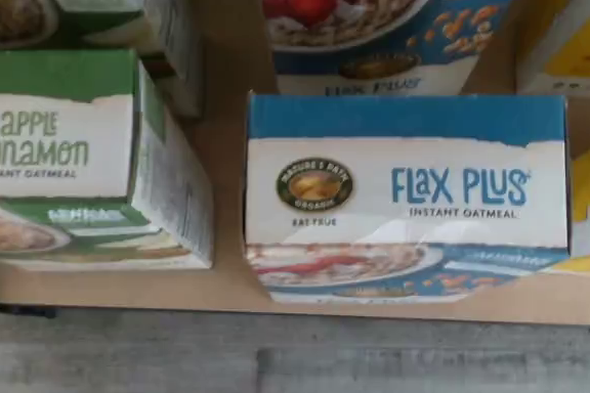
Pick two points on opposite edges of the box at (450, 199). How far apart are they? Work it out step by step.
True size: about 12.2 cm
Edge pixels: (246, 199), (566, 199)
Size in the image = 566 - 246 = 320 px
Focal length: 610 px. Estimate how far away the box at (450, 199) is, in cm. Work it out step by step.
Depth = focal length * true size / size in the image = 610 * 12.2 / 320 = 23.3 cm
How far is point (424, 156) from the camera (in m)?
0.24
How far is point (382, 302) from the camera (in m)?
0.40
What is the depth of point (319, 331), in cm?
51.2
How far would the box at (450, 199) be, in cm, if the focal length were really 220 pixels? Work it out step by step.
Depth = focal length * true size / size in the image = 220 * 12.2 / 320 = 8.4 cm
